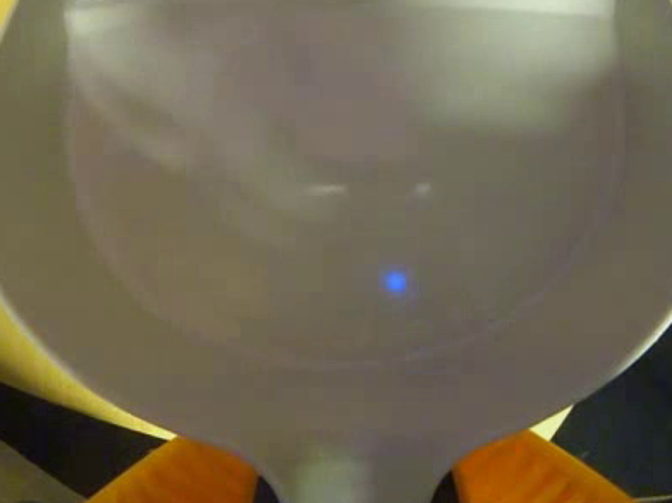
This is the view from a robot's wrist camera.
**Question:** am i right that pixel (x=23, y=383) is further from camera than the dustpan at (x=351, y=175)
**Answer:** yes

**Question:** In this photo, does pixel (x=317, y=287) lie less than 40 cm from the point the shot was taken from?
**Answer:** yes

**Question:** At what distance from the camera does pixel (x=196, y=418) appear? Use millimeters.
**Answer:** Around 124 mm.

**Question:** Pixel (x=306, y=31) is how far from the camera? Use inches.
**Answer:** Roughly 6.2 in.

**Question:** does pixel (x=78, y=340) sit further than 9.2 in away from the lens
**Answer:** no

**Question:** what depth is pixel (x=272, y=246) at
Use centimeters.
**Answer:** I'd estimate 17.1 cm.

